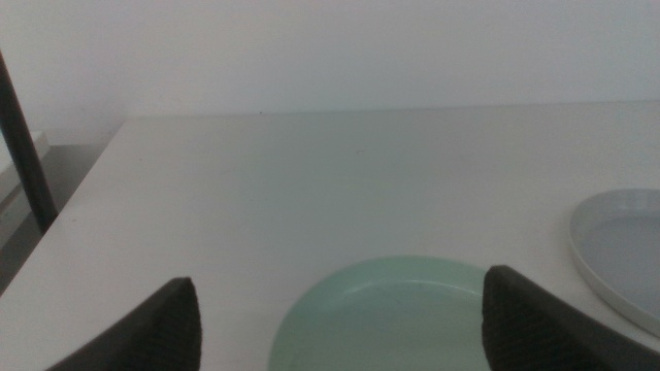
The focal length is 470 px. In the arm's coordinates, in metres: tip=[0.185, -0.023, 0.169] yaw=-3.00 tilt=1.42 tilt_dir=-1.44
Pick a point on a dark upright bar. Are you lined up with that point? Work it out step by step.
Dark upright bar: at (25, 143)
Spot straight below the gripper: below the picture
Gap right in the picture ≈ -0.268 m
Gap up in the picture ≈ 0.291 m
Picture right, in the arm's axes = (cos(yaw), sin(yaw)) = (cos(-3.00), sin(-3.00)) = (-0.990, -0.141)
Picture up, in the arm's axes = (-sin(yaw), cos(yaw)) = (0.141, -0.990)
Move = gap right × picture right + gap up × picture up = -0.268 × (-0.990, -0.141) + 0.291 × (0.141, -0.990) = (0.306, -0.250) m
Target = tip + move = (0.185, -0.023) + (0.306, -0.250) = (0.491, -0.273) m
Length of the move = √(0.306² + (-0.250)²) = 0.395 m
Lined up (within 0.02 m)? 0.395 ≥ 0.02, so no
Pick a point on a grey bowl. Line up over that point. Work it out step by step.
Grey bowl: at (624, 253)
Spot straight below the gripper: below the picture
Gap right in the picture ≈ 0.231 m
Gap up in the picture ≈ 0.201 m
Picture right, in the arm's axes = (cos(yaw), sin(yaw)) = (cos(-3.00), sin(-3.00)) = (-0.990, -0.141)
Picture up, in the arm's axes = (-sin(yaw), cos(yaw)) = (0.141, -0.990)
Move = gap right × picture right + gap up × picture up = 0.231 × (-0.990, -0.141) + 0.201 × (0.141, -0.990) = (-0.200, -0.232) m
Target = tip + move = (0.185, -0.023) + (-0.200, -0.232) = (-0.015, -0.255) m
Length of the move = √((-0.200)² + (-0.232)²) = 0.306 m
Lined up already (within 0.02 m)? 0.306 ≥ 0.02, so no
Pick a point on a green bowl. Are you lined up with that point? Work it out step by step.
Green bowl: at (387, 313)
Spot straight below the gripper: below the picture
Gap right in the picture ≈ 0.040 m
Gap up in the picture ≈ 0.141 m
Picture right, in the arm's axes = (cos(yaw), sin(yaw)) = (cos(-3.00), sin(-3.00)) = (-0.990, -0.141)
Picture up, in the arm's axes = (-sin(yaw), cos(yaw)) = (0.141, -0.990)
Move = gap right × picture right + gap up × picture up = 0.040 × (-0.990, -0.141) + 0.141 × (0.141, -0.990) = (-0.020, -0.145) m
Target = tip + move = (0.185, -0.023) + (-0.020, -0.145) = (0.165, -0.168) m
Length of the move = √((-0.020)² + (-0.145)²) = 0.146 m
Lined up (within 0.02 m)? 0.146 ≥ 0.02, so no
